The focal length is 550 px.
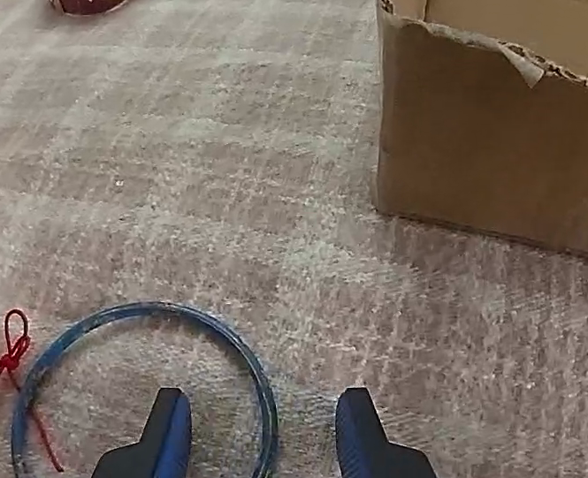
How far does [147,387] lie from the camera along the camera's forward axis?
13.1 cm

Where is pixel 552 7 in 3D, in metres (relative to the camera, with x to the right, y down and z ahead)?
(0.117, -0.104, 0.209)

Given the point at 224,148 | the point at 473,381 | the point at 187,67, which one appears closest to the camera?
the point at 473,381

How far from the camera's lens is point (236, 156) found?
171 mm

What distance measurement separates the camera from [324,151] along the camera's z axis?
17.0 cm

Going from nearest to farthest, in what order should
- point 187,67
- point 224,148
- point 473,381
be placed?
point 473,381 < point 224,148 < point 187,67

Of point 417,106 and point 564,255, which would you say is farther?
point 564,255

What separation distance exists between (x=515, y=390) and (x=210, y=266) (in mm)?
88

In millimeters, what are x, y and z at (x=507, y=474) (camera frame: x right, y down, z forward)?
(51, 55, 113)

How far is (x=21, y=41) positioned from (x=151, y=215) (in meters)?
0.144

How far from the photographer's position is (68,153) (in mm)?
180

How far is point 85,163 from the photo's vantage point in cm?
17.6

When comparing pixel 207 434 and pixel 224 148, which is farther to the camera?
pixel 224 148

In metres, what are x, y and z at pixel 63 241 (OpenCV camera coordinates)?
(-0.071, 0.000, 0.159)

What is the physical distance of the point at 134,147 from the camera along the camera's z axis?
0.178 metres

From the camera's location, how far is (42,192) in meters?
0.170

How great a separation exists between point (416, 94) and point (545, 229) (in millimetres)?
54

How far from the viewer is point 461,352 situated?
0.131 m

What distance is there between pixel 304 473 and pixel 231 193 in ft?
0.278

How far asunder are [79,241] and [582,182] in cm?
14.1

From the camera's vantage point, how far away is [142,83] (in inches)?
7.78

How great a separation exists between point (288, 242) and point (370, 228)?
2.3 cm

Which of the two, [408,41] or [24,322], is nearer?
[408,41]
